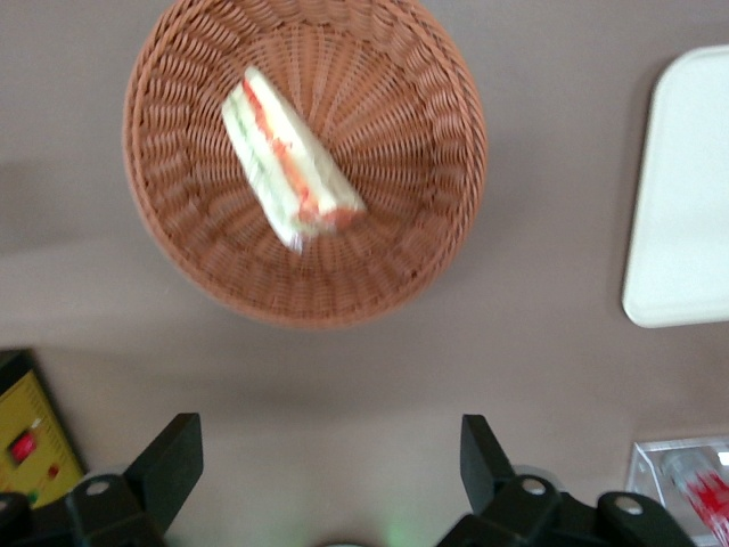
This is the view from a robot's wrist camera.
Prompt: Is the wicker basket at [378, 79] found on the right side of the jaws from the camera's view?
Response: Yes.

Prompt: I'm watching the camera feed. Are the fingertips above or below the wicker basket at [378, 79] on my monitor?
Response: Below.

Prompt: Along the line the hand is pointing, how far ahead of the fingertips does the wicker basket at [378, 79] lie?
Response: 240 mm.

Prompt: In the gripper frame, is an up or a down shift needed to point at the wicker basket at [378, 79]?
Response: Up.

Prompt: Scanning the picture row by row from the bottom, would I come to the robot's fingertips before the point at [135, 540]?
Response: No.

